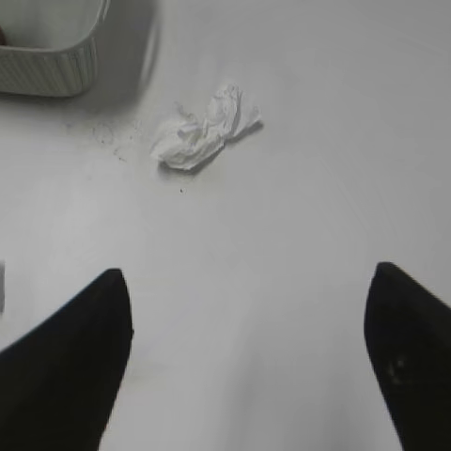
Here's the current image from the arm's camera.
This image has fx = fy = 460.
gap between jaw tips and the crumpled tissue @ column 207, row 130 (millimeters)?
283
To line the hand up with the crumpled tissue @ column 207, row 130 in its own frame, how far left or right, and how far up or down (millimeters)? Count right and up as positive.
[-32, -27]
